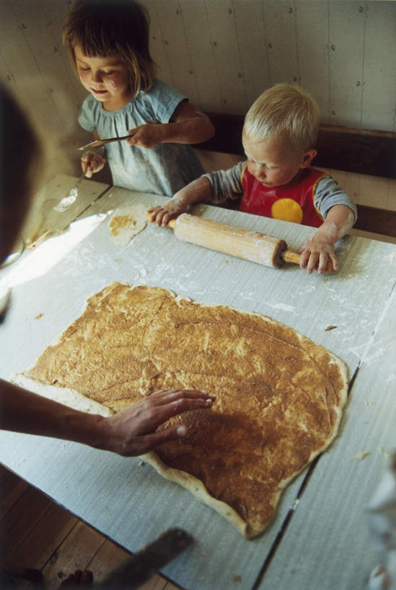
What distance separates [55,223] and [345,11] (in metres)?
1.04

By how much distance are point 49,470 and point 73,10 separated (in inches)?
43.0

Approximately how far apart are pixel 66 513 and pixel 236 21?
5.32 ft

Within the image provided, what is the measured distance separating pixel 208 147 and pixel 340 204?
2.71 ft

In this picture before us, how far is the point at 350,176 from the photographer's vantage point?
1.49 m

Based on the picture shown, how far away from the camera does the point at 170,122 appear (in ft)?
3.92

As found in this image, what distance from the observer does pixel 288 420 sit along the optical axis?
2.23 ft

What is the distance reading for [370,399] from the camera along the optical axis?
2.25ft

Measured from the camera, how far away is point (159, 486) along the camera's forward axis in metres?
0.65

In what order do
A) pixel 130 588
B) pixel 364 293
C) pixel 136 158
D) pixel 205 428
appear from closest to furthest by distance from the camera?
pixel 130 588 < pixel 205 428 < pixel 364 293 < pixel 136 158

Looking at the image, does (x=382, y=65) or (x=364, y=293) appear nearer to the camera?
(x=364, y=293)

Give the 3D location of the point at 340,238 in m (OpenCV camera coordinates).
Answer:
(0.34, -0.14, 0.96)

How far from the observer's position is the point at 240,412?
70 cm

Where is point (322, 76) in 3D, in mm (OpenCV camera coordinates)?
(404, -713, 1291)

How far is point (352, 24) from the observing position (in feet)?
3.70

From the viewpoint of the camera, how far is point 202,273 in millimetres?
979

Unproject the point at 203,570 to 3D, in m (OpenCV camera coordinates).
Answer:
(0.01, 0.39, 0.56)

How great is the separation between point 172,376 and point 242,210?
0.64 meters

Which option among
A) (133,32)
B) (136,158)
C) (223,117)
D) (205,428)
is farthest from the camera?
(223,117)

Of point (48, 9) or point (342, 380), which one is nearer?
point (342, 380)

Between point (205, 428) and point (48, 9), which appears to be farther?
point (48, 9)

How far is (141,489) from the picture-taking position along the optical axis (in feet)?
2.16

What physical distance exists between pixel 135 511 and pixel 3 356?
1.63ft
